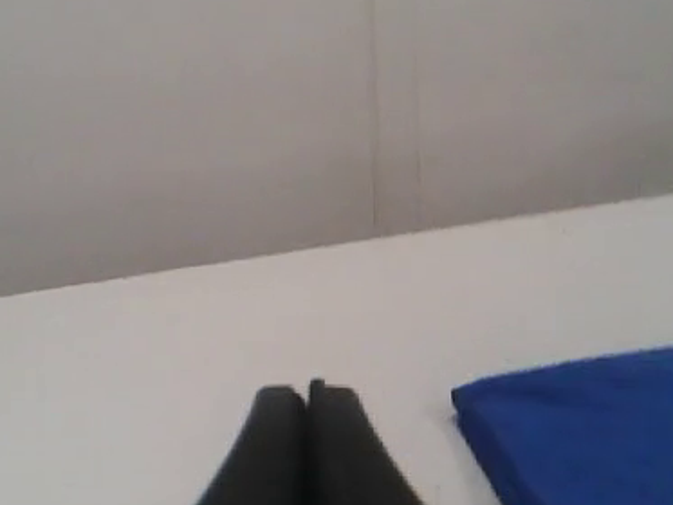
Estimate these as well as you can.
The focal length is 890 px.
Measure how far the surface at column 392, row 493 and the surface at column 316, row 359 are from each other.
0.572 m.
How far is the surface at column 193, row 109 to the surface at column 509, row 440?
0.433 m.
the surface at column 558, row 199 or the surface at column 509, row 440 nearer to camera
The surface at column 509, row 440.
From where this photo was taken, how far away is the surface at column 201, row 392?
0.634 m.
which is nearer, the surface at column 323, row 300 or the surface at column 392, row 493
The surface at column 392, row 493.
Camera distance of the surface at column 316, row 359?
0.658 m.
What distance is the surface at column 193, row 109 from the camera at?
0.816 m.
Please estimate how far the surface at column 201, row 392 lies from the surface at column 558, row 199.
0.488 m.
